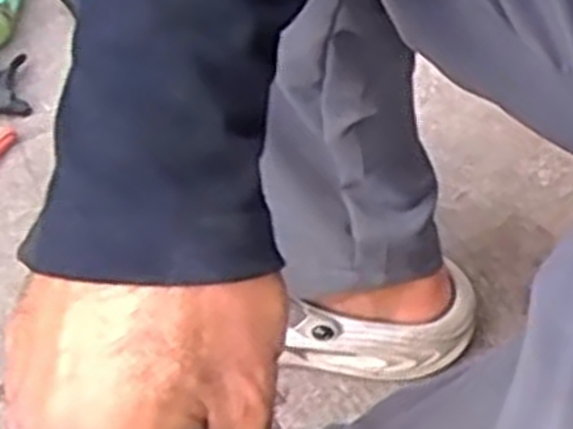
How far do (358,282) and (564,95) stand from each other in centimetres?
23.4

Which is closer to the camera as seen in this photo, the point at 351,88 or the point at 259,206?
the point at 259,206

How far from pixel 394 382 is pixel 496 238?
6.33 inches

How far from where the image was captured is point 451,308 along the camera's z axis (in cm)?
73.3

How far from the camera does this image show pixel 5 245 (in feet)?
2.82

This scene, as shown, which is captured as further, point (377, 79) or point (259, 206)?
point (377, 79)

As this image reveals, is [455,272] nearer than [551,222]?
Yes

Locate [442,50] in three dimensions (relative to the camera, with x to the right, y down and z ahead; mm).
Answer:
(80, -84, 503)

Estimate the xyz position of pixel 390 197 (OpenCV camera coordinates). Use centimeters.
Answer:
(6.8, -1.1, 64.3)

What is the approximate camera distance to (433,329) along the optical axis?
2.393 feet

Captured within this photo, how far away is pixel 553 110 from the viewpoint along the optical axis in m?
0.50

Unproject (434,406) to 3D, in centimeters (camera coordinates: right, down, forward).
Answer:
(6.3, 8.1, 42.5)

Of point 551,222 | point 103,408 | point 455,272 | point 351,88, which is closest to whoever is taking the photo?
point 103,408

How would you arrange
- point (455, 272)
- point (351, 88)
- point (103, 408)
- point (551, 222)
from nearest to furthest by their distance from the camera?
1. point (103, 408)
2. point (351, 88)
3. point (455, 272)
4. point (551, 222)

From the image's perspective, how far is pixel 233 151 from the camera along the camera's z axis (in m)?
0.28

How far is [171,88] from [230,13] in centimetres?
2.8

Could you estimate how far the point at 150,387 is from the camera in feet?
0.90

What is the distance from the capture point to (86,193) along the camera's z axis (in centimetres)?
28.3

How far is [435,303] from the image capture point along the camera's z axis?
72.3cm

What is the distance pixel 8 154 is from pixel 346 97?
1.519 feet

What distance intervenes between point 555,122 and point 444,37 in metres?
0.07

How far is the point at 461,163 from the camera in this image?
87.8 cm

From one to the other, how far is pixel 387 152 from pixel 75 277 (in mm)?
352
